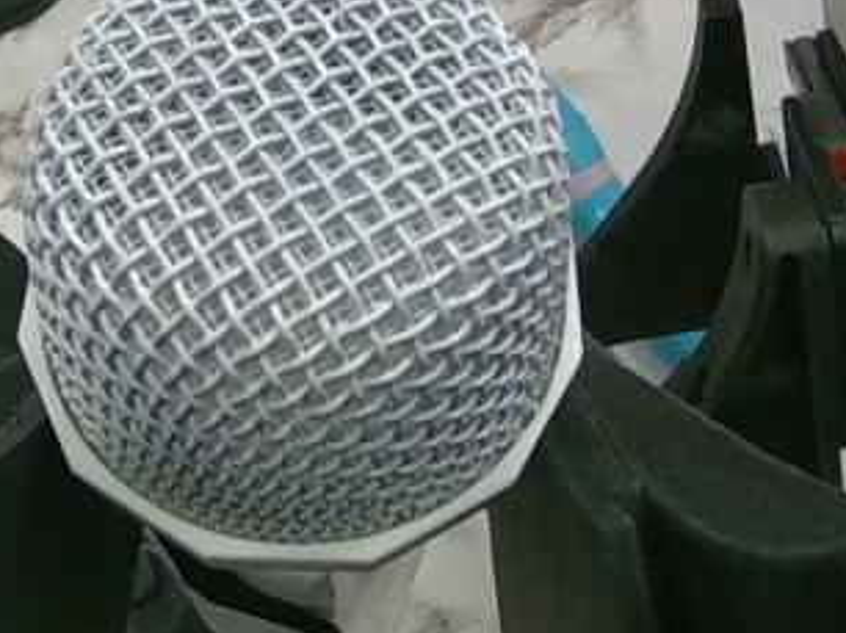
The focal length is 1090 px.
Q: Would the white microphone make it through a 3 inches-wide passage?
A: Yes
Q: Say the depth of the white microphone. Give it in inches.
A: 3.1
